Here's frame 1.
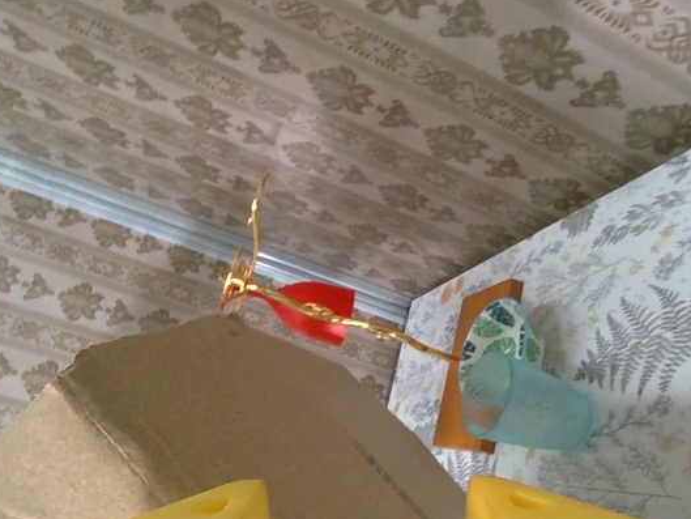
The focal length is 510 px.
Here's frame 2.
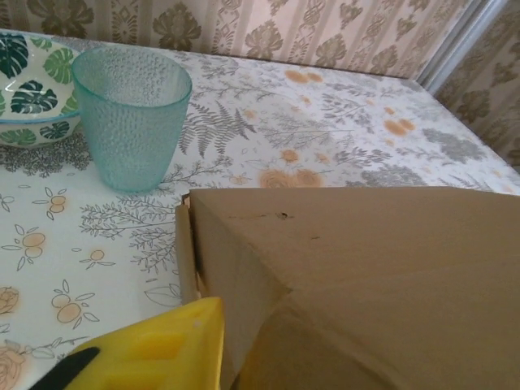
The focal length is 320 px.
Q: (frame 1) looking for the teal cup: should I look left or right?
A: right
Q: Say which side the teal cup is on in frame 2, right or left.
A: left
